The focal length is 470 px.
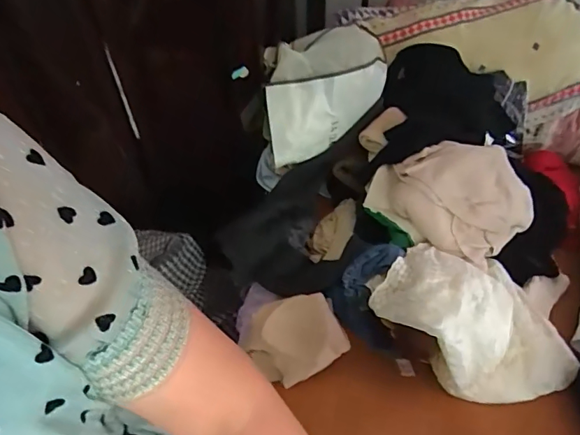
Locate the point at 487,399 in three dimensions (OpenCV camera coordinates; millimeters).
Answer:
(385, 355, 879)

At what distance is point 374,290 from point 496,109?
65.7 centimetres

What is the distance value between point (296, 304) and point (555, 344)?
51.9 centimetres

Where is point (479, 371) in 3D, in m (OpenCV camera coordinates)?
(0.336, 0.273, 0.801)

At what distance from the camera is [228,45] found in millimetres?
1223

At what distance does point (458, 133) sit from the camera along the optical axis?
103.8 cm

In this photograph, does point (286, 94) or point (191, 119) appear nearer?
point (286, 94)

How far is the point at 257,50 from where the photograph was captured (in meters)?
1.181

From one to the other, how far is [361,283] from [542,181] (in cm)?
61.8

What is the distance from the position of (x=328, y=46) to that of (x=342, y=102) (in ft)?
0.407

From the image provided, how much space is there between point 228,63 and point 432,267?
2.466 ft

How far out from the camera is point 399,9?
1.261 metres

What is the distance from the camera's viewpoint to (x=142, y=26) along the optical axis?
50.72 inches

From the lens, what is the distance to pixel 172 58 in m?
1.325

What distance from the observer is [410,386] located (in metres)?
0.905

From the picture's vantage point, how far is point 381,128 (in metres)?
1.085

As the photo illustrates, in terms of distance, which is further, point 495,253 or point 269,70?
point 269,70

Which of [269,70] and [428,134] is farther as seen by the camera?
[269,70]

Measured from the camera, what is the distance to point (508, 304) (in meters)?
0.938

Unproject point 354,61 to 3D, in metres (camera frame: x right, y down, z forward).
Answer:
(0.144, -0.343, 1.051)

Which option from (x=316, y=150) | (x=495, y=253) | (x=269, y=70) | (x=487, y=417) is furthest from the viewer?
(x=269, y=70)

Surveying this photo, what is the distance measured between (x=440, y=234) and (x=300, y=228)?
315mm

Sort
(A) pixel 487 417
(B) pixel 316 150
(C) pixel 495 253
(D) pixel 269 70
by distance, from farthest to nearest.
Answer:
(D) pixel 269 70
(B) pixel 316 150
(C) pixel 495 253
(A) pixel 487 417
